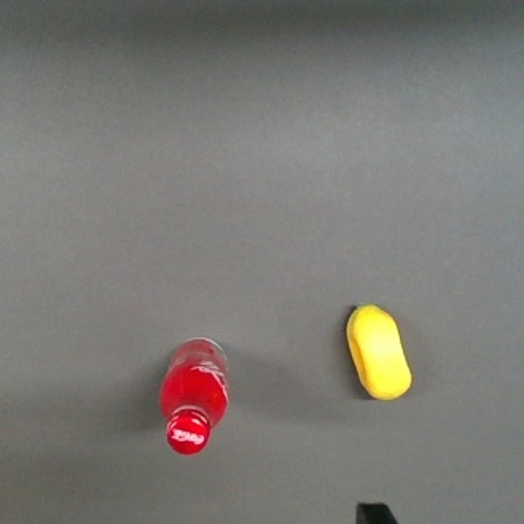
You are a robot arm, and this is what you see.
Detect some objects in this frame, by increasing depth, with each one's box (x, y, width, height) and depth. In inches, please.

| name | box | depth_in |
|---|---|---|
| red bottle | [159, 338, 69, 118] | 17.2 |
| yellow object | [347, 304, 66, 96] | 20.9 |

